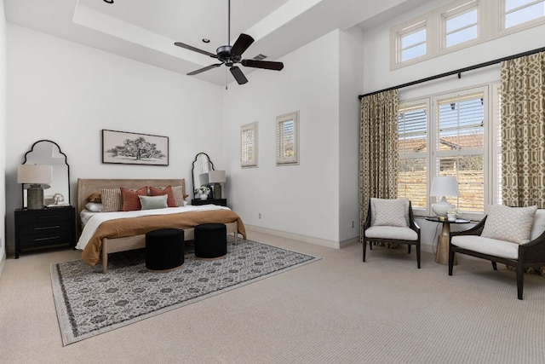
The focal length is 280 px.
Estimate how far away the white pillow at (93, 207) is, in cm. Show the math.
Edge pixels: (84, 206), (103, 208)
Actual size ≈ 31.9 cm
Size in the image = √((103 - 84)² + (208 - 206)²) = 19 px
Distance from the camera = focal length · actual size / size in the image = 280 · 31.9 / 19 = 470.1 cm
